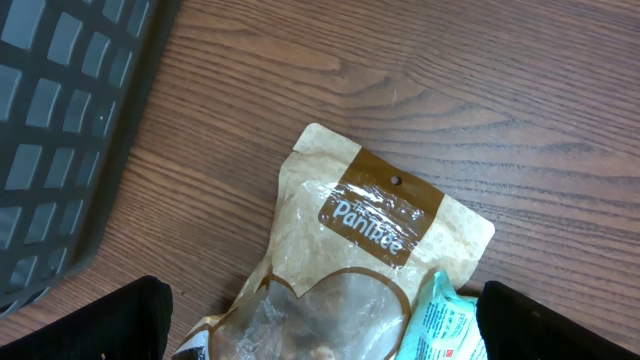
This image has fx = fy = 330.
### Depth check: is the point at (31, 325) in front of the point at (46, 140) from the camera's point of view?
No.

### how far away is the point at (586, 30) from the camera in this shot
Give it in inches.
Approximately 8.9 in.

### Under 4.8 in from the camera, the point at (174, 57)?
No.

### distance from camera to the point at (435, 66)? Give it in inches.
Approximately 9.4 in.

### Camera-to-point at (417, 285) range? Give it in inches.
Approximately 8.7 in.

### depth from camera for the point at (369, 250)
Give it in inches.
Approximately 8.8 in.

### In three-dimensional space, how far apart are the point at (46, 140) and the point at (435, 66)? Give it in inches.
Approximately 10.0 in.

